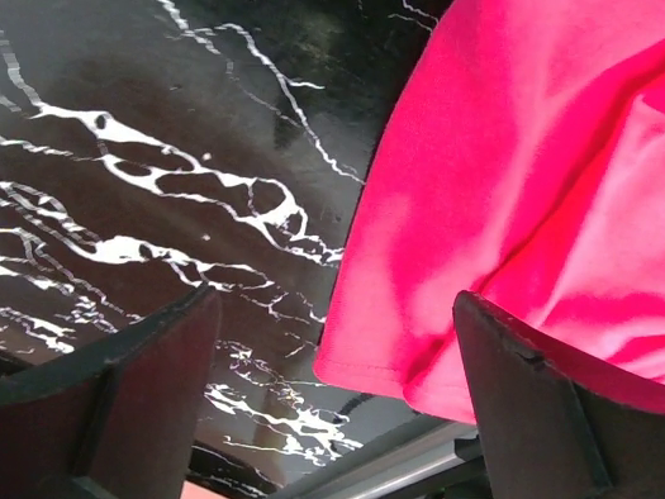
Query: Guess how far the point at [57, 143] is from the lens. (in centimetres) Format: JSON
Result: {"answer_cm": 17.9}
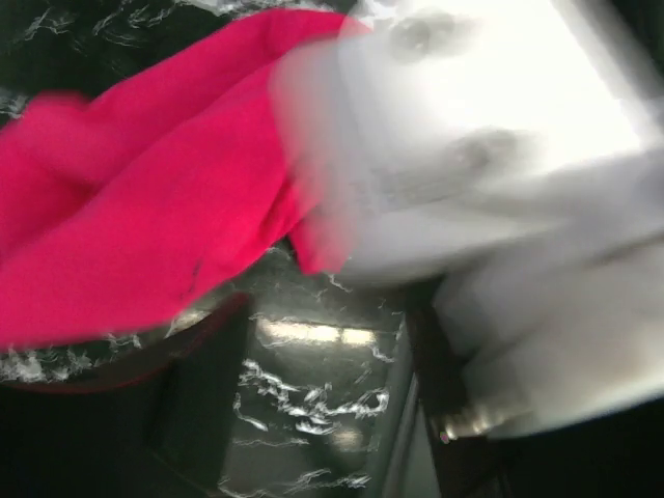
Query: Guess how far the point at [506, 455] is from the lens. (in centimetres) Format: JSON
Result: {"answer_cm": 6.7}
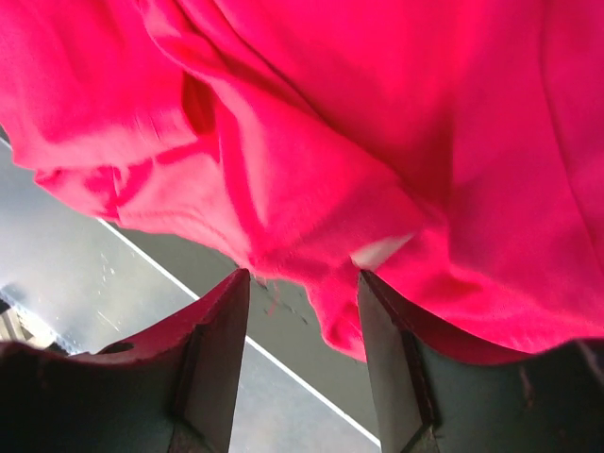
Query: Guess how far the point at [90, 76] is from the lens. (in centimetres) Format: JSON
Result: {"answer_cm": 14.7}
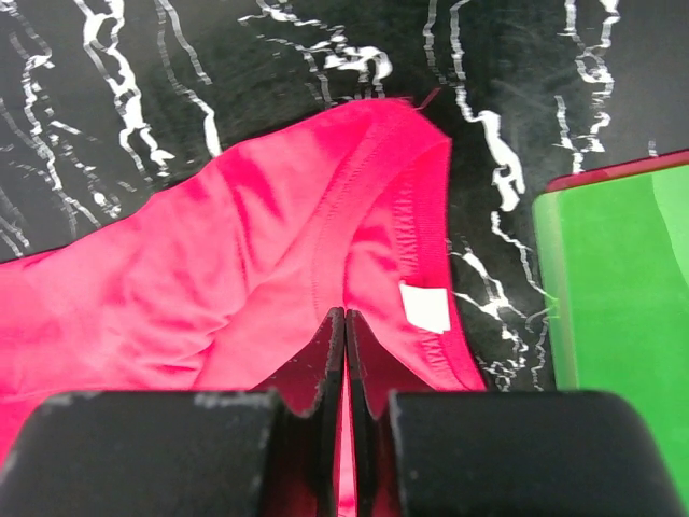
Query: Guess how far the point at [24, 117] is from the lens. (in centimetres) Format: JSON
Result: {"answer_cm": 25.3}
